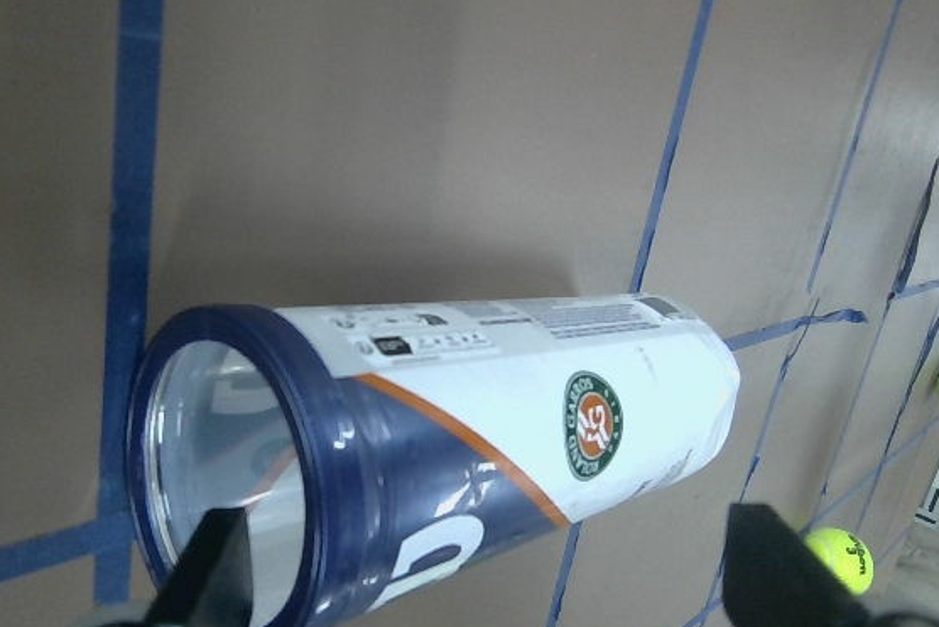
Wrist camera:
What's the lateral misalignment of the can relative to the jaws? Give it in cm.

That's 1.9 centimetres left.

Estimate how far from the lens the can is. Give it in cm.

16.1 centimetres from the camera.

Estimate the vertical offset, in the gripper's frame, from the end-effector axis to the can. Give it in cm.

Roughly 1.4 centimetres up.

